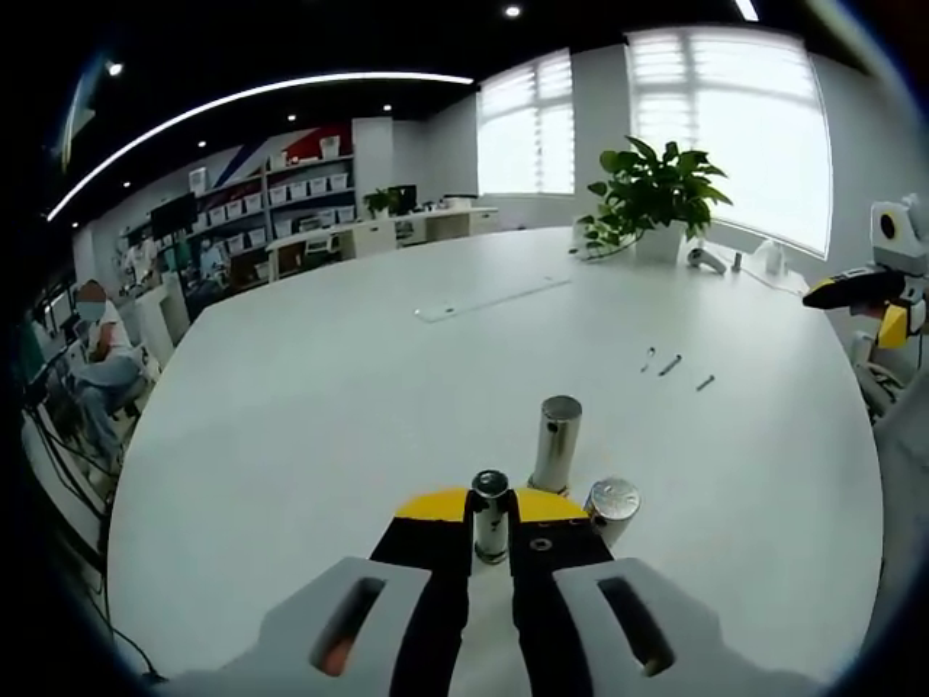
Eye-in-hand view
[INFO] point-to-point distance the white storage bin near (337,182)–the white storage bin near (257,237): 60.1 in
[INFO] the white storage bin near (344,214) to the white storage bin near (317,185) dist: 27.7 in
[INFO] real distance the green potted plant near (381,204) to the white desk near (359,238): 25.7 in
